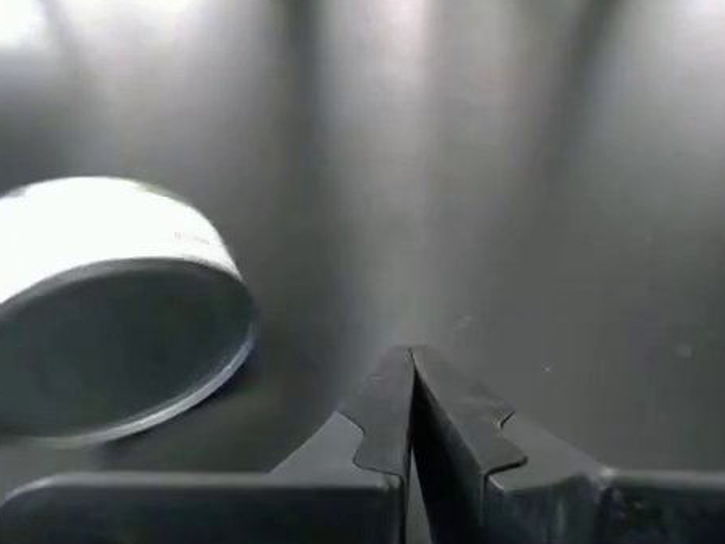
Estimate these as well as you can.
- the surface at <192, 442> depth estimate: 6.8 inches
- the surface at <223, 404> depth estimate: 7.1 inches
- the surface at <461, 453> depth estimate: 2.7 inches
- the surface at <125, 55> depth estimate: 11.6 inches
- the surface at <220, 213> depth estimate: 9.0 inches
